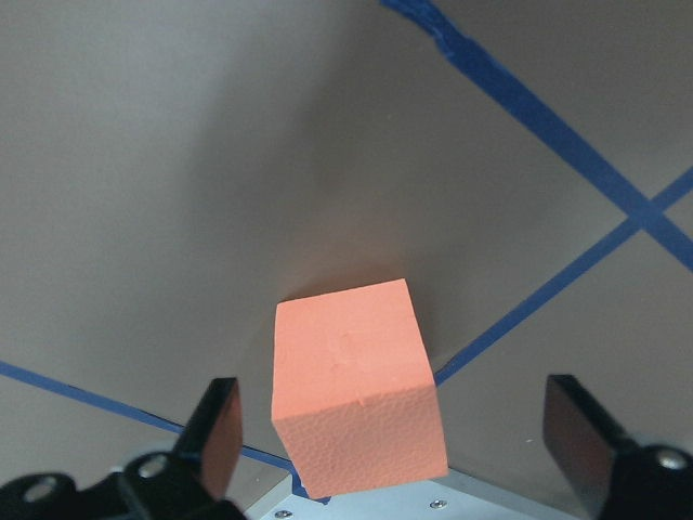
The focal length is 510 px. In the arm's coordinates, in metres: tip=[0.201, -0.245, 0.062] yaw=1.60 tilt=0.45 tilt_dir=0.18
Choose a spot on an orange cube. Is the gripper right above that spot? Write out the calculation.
Orange cube: pixel (354, 400)
Spot straight below the gripper: (372, 244)
Gap right in the image: about -0.012 m
Gap up in the image: about -0.024 m
Image right, in the arm's axes = (cos(yaw), sin(yaw)) = (cos(1.60), sin(1.60)) = (-0.029, 1.000)
Image up, in the arm's axes = (-sin(yaw), cos(yaw)) = (-1.000, -0.029)
Move = gap right * image right + gap up * image up = -0.012 * (-0.029, 1.000) + (-0.024) * (-1.000, -0.029) = (0.024, -0.011) m
New position = tip + move = (0.201, -0.245) + (0.024, -0.011) = (0.225, -0.256) m
Length of the move = sqrt(0.024^2 + (-0.011)^2) = 0.026 m
Lined up (within 0.02 m)? 0.026 >= 0.02, so no
